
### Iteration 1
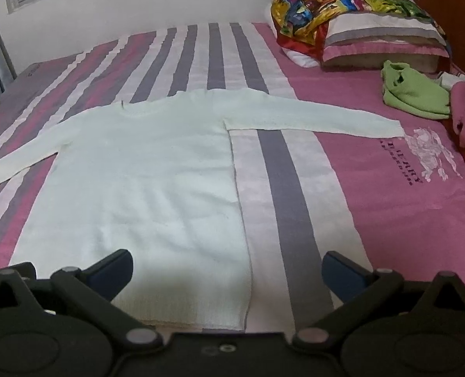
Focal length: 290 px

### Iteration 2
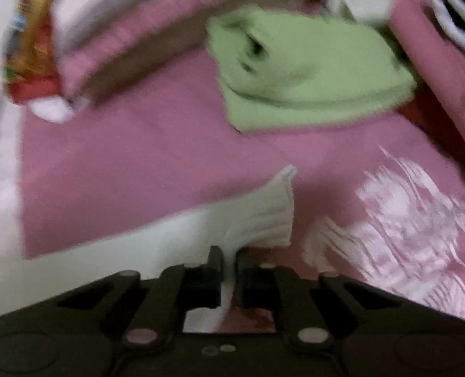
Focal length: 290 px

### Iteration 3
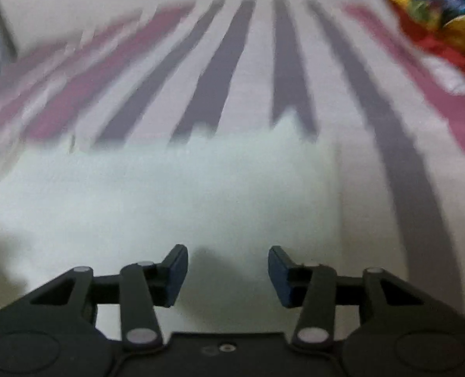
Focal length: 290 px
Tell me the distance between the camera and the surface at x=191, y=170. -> I'd estimate 24 centimeters.
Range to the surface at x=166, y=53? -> I'd estimate 50 centimeters.
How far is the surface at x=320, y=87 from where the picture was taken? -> It's 34 centimeters away.
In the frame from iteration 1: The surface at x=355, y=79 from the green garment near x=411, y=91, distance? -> I get 19 centimeters.
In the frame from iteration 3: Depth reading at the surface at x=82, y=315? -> 6 centimeters from the camera.
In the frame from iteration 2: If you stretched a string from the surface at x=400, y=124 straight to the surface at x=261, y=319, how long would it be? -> Close to 20 centimeters.
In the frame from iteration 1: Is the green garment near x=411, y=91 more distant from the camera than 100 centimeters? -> nope
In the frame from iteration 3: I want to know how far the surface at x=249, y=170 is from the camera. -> Estimated at 24 centimeters.
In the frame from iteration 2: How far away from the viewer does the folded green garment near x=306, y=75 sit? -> Depth: 23 centimeters.
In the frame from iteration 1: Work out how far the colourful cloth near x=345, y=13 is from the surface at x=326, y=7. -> I get 6 centimeters.
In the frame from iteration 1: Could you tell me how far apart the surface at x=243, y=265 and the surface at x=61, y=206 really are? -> Best guess: 32 centimeters.
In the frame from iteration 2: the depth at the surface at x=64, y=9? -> Approximately 24 centimeters.
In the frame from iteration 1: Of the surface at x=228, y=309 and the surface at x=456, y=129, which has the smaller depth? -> Closer: the surface at x=228, y=309
